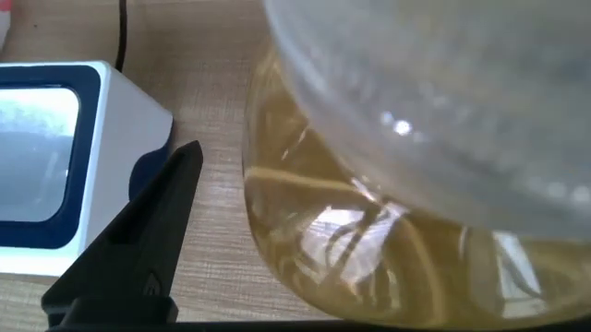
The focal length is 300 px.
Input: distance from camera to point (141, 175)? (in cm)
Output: 17.5 cm
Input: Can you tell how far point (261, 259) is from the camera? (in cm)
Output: 17.3 cm
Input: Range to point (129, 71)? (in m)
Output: 0.228 m
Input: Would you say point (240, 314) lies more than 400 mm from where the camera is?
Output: nope
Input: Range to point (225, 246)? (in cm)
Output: 17.8 cm
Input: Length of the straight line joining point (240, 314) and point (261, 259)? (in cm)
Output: 3.1 cm
